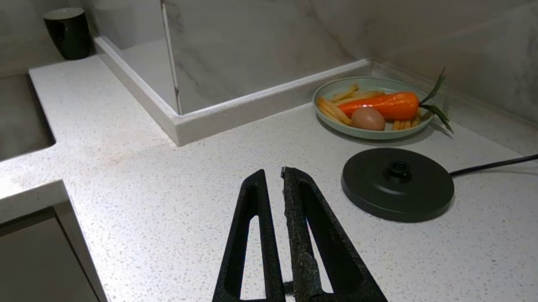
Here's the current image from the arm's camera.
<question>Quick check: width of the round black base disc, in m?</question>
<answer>About 0.132m across.</answer>
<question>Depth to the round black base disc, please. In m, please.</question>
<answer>The camera is 0.472m from the round black base disc.</answer>
